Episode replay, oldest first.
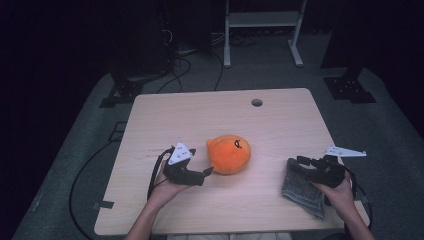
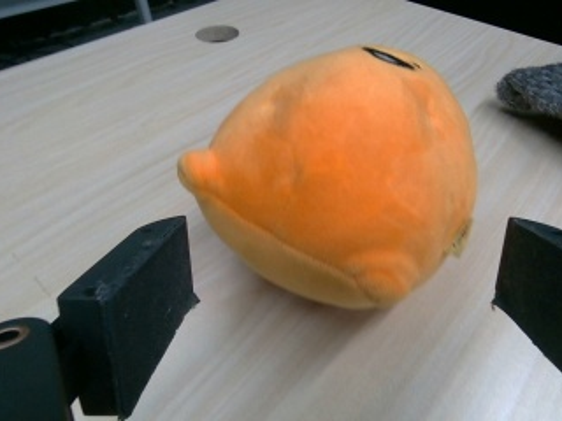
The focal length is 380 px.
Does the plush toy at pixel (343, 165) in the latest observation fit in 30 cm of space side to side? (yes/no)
Yes
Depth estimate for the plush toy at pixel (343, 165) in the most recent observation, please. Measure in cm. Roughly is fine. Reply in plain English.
Depth: 14 cm.
